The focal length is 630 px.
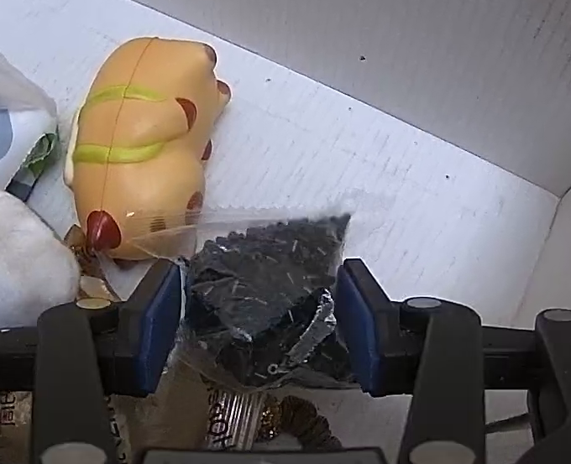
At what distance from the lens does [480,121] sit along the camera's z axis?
0.714 feet

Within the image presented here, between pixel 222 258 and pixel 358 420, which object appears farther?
pixel 358 420

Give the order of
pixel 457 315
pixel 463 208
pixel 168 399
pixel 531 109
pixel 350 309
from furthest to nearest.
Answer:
pixel 463 208
pixel 531 109
pixel 168 399
pixel 350 309
pixel 457 315

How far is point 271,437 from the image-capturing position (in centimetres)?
19.3

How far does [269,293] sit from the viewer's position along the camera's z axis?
13.3 centimetres

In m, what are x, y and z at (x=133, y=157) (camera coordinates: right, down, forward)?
(-0.046, -0.022, 0.187)

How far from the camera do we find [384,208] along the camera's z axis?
0.751 feet

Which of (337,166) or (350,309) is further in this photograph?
(337,166)

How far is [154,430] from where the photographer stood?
16.6 centimetres

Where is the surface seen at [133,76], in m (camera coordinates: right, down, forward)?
(-0.048, -0.049, 0.192)

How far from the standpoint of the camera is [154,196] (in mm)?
188

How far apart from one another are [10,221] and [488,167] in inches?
6.75

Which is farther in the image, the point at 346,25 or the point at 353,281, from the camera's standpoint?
the point at 346,25

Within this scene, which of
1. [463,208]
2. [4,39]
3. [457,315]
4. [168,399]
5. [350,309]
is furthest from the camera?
[4,39]

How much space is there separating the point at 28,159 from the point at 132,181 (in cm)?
4.6

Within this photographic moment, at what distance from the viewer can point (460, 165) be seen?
0.235 m

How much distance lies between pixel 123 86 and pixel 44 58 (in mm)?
85

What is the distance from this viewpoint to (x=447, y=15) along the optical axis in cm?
18.3

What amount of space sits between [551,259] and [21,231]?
0.546ft

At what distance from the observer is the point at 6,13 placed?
0.851ft

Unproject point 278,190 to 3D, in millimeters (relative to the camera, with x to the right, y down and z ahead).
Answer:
(-3, -15, 231)

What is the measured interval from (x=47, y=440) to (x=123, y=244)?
131mm
